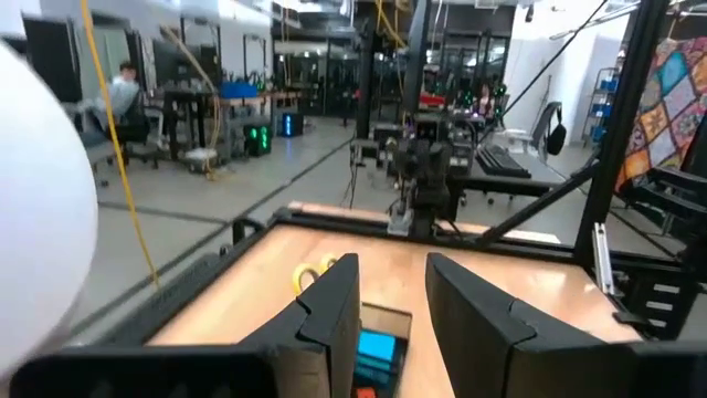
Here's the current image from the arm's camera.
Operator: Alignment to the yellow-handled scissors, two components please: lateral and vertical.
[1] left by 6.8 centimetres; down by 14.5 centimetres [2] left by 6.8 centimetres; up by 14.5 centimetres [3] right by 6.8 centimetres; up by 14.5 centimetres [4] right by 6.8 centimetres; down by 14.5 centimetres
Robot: [1] left by 6.8 centimetres; down by 14.5 centimetres
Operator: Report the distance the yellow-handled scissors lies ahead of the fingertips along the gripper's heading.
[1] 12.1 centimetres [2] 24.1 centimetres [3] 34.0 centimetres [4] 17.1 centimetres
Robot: [2] 24.1 centimetres
